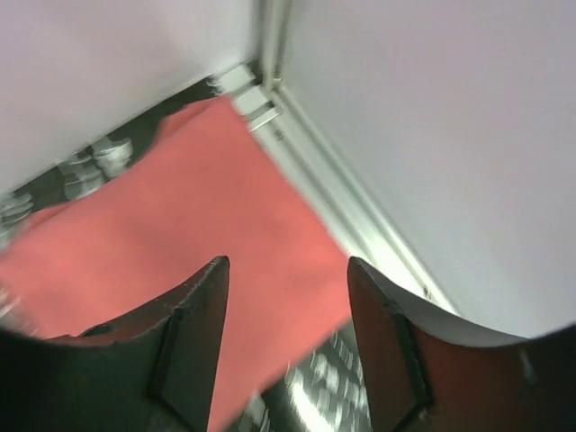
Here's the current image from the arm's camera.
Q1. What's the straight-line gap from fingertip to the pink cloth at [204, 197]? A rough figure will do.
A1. 204 mm

